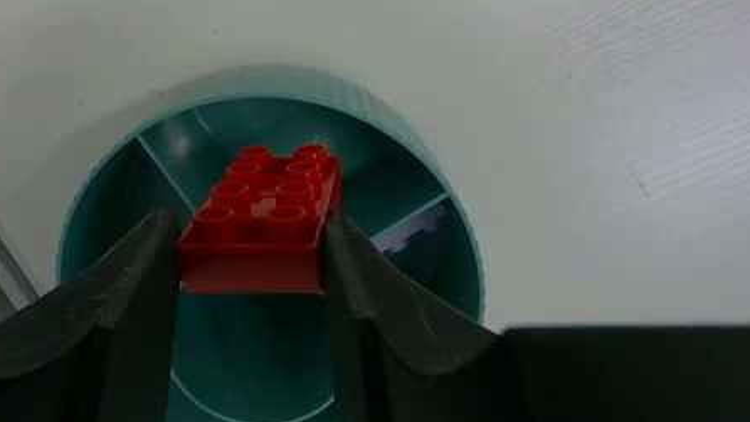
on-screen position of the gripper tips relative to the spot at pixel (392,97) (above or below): below
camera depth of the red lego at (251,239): 15 cm
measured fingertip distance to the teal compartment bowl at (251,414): 9 cm
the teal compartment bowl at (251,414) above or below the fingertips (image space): below
